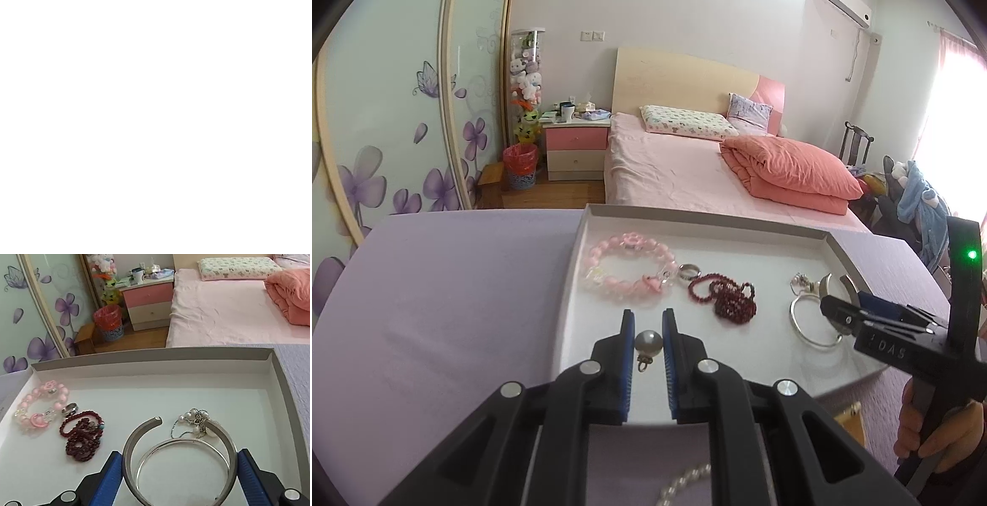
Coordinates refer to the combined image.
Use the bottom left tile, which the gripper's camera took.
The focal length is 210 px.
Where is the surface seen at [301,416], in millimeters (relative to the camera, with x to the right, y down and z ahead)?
(135, 31, 159)

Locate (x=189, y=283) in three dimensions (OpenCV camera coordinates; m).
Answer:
(0.234, -0.726, 1.445)

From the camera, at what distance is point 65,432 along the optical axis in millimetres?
207

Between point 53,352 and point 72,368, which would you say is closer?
point 72,368

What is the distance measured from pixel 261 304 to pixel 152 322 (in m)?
1.071

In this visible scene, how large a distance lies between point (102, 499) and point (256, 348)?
19.0 cm

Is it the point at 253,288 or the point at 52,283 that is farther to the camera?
the point at 52,283

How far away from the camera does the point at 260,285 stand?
1.230m

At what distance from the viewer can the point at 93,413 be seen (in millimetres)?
212

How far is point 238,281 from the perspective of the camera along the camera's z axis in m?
1.338

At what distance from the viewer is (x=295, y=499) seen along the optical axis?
0.185 feet

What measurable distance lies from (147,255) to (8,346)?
145.8 cm

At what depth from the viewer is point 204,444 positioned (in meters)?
0.162

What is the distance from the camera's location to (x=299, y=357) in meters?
0.218

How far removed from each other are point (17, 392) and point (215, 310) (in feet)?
3.269

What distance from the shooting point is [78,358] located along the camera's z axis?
0.259 metres

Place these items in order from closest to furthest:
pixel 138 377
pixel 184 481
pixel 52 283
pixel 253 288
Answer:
pixel 184 481, pixel 138 377, pixel 253 288, pixel 52 283
